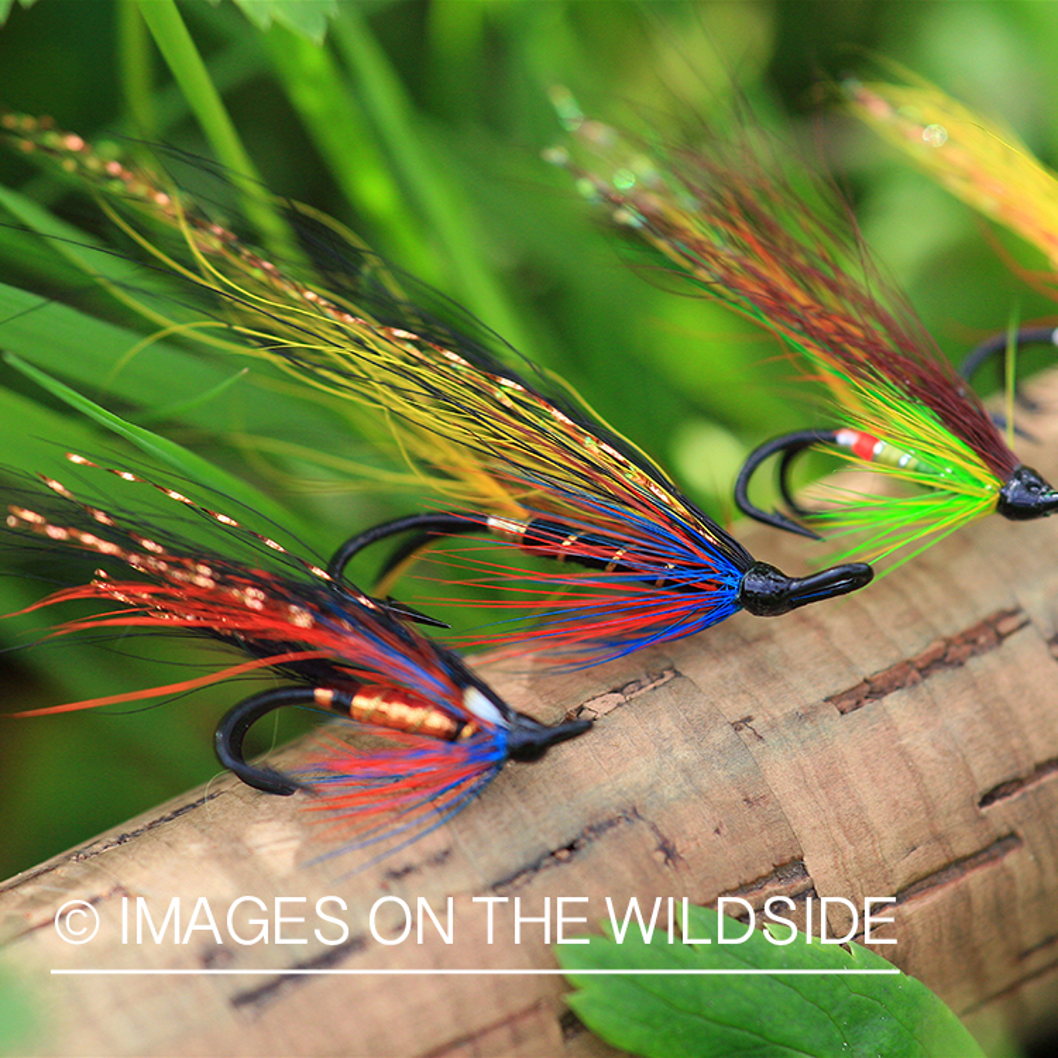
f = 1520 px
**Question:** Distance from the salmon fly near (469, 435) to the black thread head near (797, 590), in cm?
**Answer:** 1.9 cm

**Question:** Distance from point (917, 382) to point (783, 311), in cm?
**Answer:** 0.9 cm

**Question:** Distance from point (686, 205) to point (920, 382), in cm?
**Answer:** 1.8 cm

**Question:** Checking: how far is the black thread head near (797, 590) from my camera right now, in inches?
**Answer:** The depth is 3.0 in.

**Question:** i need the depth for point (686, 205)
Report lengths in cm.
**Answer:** That's 8.9 cm.

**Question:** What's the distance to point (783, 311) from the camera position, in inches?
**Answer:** Point (783, 311) sits about 3.4 in away.

